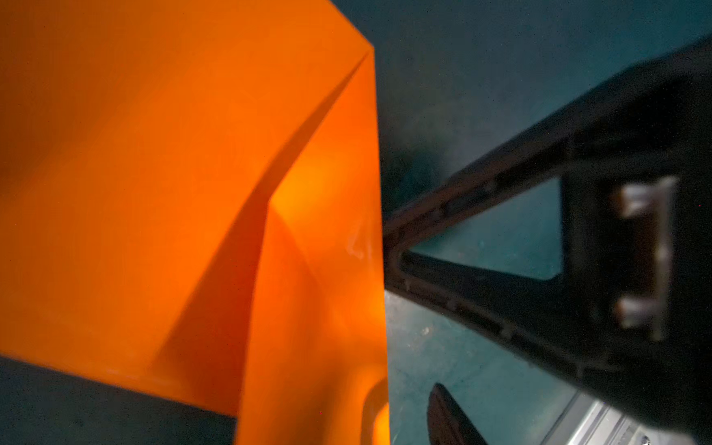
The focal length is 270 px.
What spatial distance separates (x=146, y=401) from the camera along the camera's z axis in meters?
0.079

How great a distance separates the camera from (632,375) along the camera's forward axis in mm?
60

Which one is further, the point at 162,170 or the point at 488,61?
the point at 488,61

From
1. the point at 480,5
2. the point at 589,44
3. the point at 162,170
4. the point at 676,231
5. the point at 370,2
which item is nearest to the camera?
the point at 676,231

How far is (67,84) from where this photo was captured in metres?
0.064

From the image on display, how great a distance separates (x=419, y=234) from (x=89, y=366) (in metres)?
0.098

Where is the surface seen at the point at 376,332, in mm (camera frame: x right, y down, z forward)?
(8, 37, 97)

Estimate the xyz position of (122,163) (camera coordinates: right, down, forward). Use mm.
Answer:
(-58, -13, 68)

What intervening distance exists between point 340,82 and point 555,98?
0.120 meters

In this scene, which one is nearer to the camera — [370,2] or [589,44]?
[370,2]

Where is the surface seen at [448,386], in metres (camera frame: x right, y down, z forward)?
(0.044, 0.074, 0.128)

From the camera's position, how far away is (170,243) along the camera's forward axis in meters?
0.073

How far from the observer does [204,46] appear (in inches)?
2.88

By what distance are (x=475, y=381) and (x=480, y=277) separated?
0.280 feet

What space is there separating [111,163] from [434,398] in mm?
108

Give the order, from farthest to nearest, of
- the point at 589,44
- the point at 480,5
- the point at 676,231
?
the point at 589,44 → the point at 480,5 → the point at 676,231

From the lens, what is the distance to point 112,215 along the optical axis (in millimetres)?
68

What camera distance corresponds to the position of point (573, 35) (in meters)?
0.145

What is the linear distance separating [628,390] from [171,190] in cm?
11.8

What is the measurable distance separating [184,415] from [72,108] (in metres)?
0.084

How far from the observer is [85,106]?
66 mm

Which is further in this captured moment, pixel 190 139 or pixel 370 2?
pixel 370 2

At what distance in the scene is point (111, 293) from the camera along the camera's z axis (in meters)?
0.071
